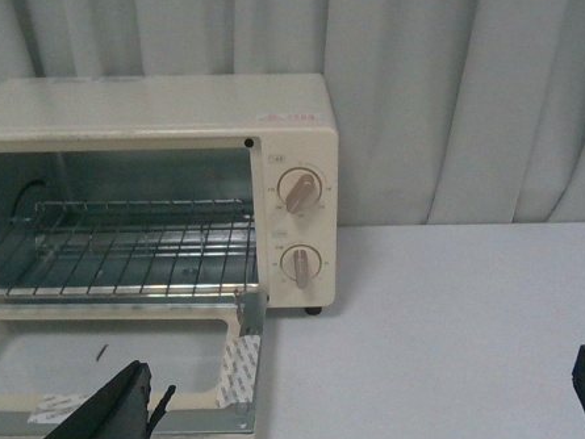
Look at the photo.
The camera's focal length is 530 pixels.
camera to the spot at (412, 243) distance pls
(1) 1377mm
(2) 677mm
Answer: (2)
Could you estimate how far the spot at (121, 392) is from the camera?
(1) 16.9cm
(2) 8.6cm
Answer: (2)
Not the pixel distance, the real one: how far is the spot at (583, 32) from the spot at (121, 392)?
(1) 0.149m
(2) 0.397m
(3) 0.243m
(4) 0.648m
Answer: (4)
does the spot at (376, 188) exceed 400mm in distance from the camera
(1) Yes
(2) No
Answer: (1)
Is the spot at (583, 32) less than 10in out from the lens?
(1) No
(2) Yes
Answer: (1)
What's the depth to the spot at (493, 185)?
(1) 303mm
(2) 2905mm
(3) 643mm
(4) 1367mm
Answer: (3)
